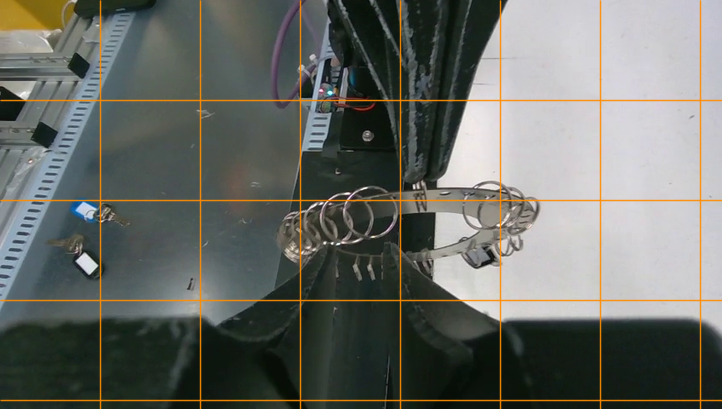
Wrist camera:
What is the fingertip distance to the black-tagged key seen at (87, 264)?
Approximately 433 millimeters.

